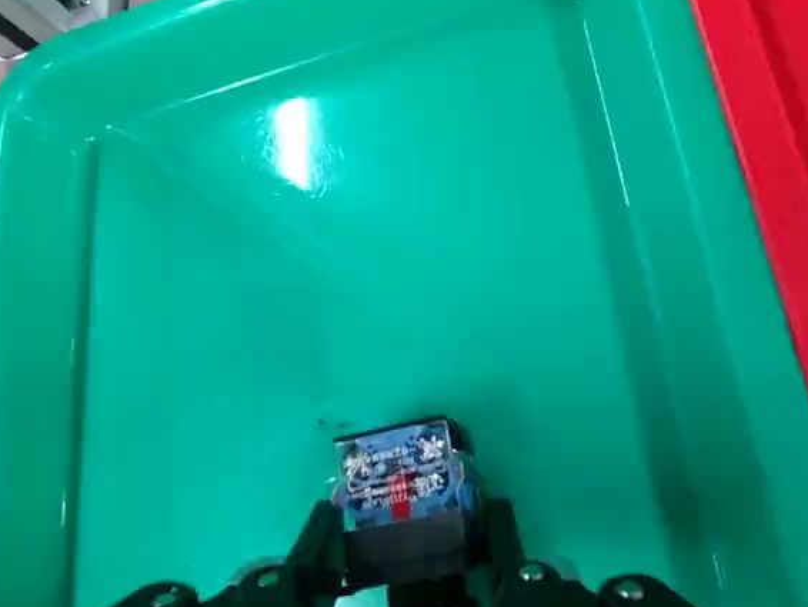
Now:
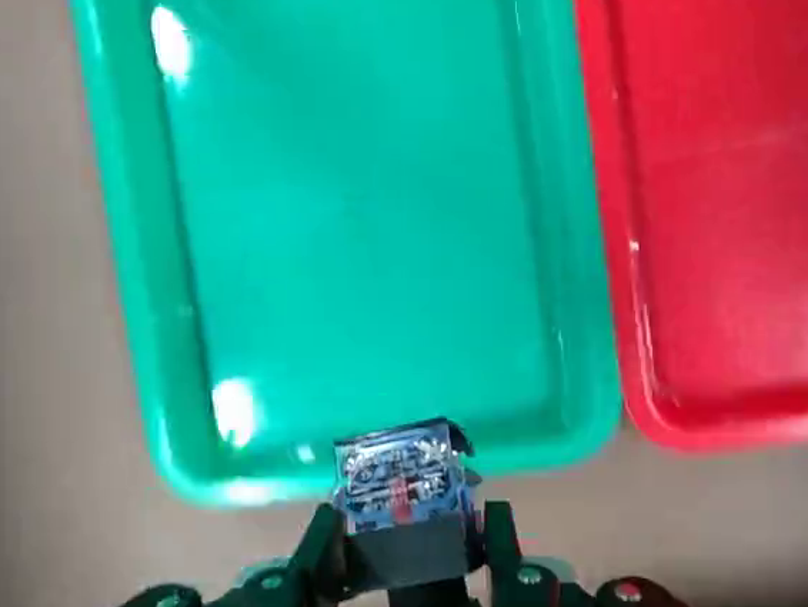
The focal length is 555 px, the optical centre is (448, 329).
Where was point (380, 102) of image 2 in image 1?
[378, 272]
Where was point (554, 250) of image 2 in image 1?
[717, 551]
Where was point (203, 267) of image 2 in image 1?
[86, 546]
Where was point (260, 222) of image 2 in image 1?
[180, 470]
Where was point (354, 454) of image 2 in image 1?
moved
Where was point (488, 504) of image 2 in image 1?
on the gripper
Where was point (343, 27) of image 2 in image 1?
[330, 170]
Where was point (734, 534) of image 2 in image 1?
out of view
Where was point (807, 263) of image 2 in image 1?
out of view
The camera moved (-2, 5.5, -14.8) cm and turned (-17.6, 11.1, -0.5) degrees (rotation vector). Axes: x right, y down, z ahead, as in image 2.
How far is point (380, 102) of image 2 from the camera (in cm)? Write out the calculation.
Same point in image 1: (378, 272)
Lens distortion: small
With the camera's turn undone = (378, 272) rotated by (17.6, -11.1, 0.5) degrees = (254, 79)
Parallax in x = 254 - 380 = -126 px
Pixels from centre = 254 - 448 = -194 px
Depth = (focal length · move right - pixels from centre · move ahead) / parallax = (555 · (-2) - (-194) · (-14.8)) / (-126) = (-1110 - 2871.2) / (-126) = -3981.2 / (-126) = 31.6 cm
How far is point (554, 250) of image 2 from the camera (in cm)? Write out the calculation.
Same point in image 1: (717, 551)
Lens distortion: small
With the camera's turn undone = (717, 551) rotated by (17.6, -11.1, 0.5) degrees = (580, 363)
Parallax in y = 363 - 250 = 113 px
Pixels from centre = 363 - 329 = 34 px
Depth = (focal length · move down - pixels from centre · move ahead) / parallax = (555 · 5.5 - 34 · (-14.8)) / 113 = (3052.5 - (-503.2)) / 113 = 3555.7 / 113 = 31.5 cm
